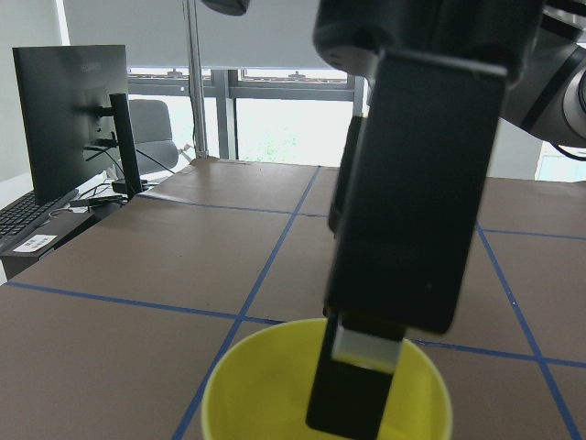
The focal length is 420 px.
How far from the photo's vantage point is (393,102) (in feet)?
0.314

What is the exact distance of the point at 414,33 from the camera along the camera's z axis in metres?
0.127

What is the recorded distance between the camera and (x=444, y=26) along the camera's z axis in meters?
0.126

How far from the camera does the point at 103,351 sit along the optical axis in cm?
54.3

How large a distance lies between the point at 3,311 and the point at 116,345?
0.204m

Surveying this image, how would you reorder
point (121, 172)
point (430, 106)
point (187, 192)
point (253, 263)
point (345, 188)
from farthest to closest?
point (121, 172) > point (187, 192) > point (253, 263) > point (345, 188) > point (430, 106)

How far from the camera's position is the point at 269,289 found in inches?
26.82

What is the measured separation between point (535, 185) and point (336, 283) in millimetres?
1272

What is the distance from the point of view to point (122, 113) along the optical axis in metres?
1.066

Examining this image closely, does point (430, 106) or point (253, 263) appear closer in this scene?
point (430, 106)

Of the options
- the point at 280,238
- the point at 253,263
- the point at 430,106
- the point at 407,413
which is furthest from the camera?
the point at 280,238

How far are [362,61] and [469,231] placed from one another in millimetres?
83

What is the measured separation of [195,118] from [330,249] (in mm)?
724

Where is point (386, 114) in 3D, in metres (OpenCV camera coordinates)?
(0.021, -0.024, 0.096)

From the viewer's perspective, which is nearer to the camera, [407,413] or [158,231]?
[407,413]

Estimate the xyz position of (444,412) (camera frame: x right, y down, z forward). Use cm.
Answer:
(5.6, 7.1, 15.8)

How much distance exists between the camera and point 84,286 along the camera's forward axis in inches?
26.80

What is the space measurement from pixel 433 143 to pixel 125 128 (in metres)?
1.109

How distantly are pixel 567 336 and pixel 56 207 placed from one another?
115.2cm

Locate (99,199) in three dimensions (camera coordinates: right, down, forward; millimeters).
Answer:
(-521, -60, 1144)

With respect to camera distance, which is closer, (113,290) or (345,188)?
(345,188)

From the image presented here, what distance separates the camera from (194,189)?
43.59 inches

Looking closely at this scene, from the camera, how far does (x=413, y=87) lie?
0.311 feet
